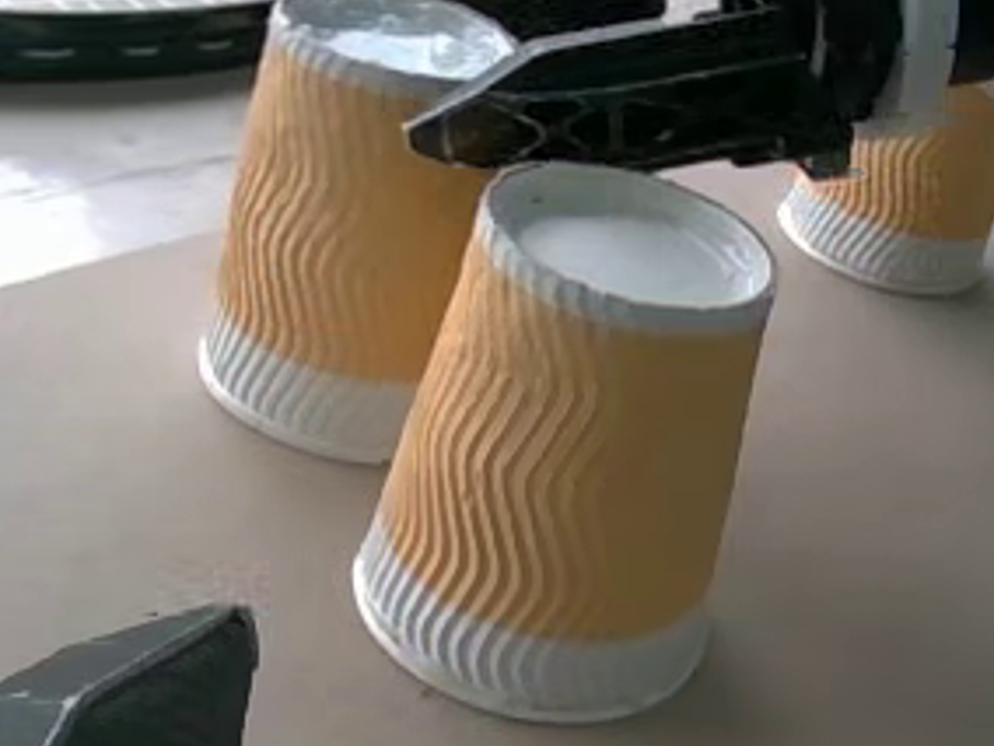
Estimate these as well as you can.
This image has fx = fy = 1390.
Q: Can the hand, opened 13 centimeters, get around the cups? True or false?
A: true
Q: How far does the camera sit from the cups?
A: about 23.4 centimeters
Q: Looking at this picture, how long is the cups?
A: about 10.0 centimeters
